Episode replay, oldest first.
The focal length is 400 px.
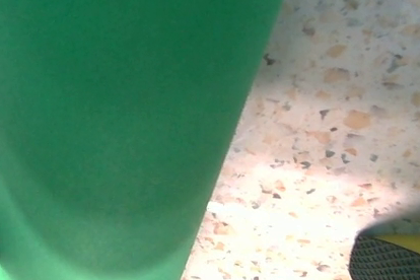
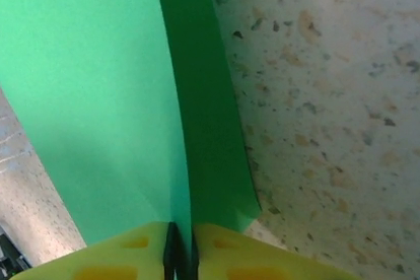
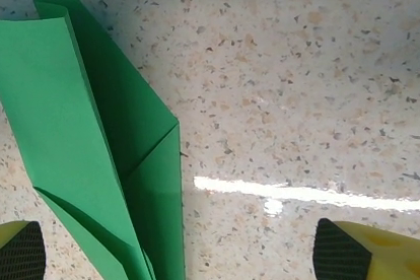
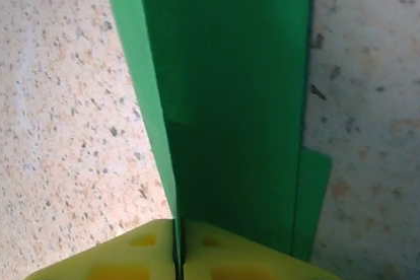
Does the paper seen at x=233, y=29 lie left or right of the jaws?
Easy: right.
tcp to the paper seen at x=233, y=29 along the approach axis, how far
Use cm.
I'd say 1.8 centimetres.
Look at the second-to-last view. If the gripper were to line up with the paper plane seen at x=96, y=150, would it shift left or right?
Left for the paper plane seen at x=96, y=150.
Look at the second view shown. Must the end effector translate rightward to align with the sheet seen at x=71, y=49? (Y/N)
N
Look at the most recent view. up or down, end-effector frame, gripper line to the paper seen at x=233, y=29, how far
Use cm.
It's 4.6 centimetres up.
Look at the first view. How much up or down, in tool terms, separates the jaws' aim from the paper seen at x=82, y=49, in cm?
5.0 centimetres up in the tool frame.
